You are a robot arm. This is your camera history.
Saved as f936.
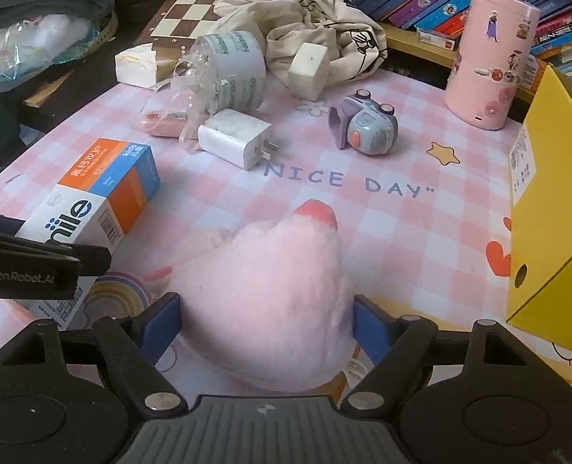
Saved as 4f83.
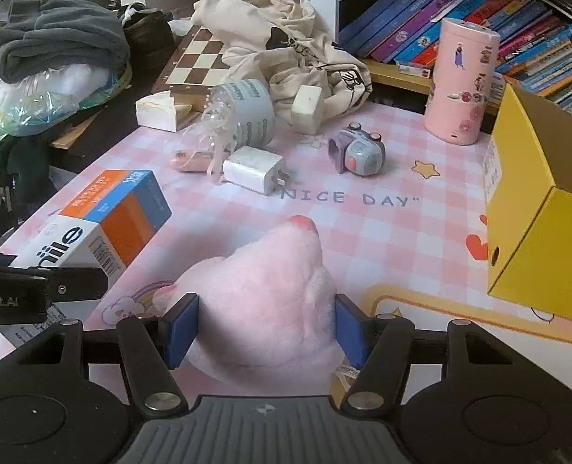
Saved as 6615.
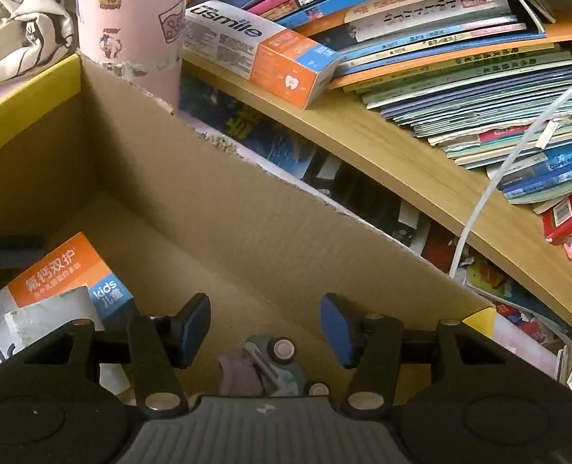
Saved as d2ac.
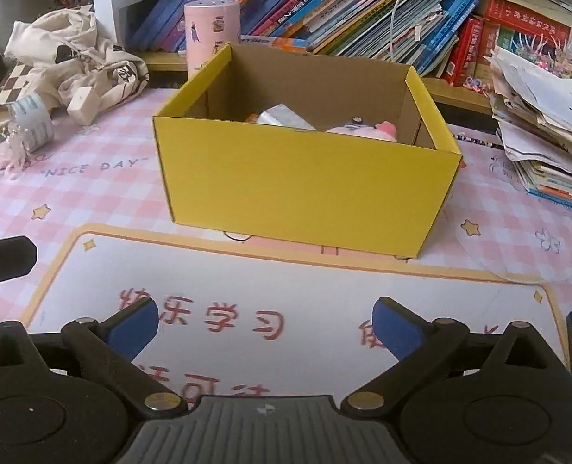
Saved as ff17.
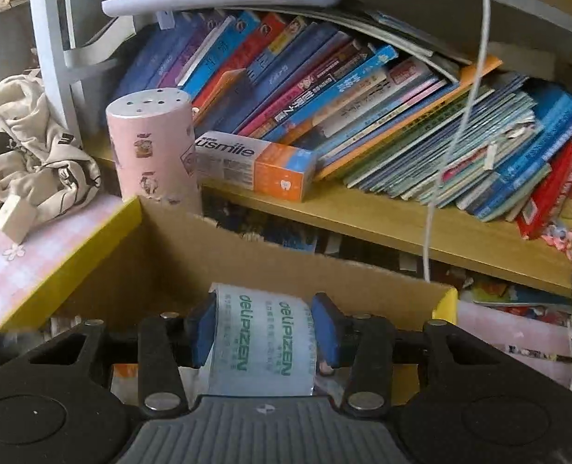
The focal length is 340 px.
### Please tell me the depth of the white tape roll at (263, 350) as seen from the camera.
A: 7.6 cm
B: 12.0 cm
B

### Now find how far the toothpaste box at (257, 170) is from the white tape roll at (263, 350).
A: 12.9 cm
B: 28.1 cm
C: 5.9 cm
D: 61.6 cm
B

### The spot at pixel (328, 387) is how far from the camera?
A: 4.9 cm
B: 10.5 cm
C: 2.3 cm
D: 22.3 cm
D

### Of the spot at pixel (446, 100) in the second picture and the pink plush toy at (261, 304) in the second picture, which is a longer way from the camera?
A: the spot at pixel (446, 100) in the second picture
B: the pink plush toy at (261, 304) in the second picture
A

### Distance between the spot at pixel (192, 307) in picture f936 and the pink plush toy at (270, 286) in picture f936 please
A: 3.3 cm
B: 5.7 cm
A

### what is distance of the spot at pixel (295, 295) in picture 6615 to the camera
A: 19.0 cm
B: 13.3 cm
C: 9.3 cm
A

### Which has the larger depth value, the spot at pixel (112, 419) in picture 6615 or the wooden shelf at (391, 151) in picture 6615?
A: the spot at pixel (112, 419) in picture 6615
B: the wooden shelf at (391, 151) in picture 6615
B

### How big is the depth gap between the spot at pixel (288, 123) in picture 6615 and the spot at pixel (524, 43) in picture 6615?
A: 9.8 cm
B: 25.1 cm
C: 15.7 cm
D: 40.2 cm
A

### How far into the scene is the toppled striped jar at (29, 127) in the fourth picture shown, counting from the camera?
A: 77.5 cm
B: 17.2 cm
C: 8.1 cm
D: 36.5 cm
D

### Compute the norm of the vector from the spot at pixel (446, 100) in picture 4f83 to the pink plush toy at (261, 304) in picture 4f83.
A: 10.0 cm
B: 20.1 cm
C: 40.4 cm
C

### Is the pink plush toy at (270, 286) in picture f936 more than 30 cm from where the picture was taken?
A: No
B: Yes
A

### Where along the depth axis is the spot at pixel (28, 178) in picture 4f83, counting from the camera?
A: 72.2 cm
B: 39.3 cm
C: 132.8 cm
B

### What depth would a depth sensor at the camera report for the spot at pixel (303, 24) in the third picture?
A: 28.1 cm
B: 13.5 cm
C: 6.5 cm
A

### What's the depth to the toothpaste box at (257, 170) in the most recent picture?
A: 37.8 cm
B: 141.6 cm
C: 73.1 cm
A

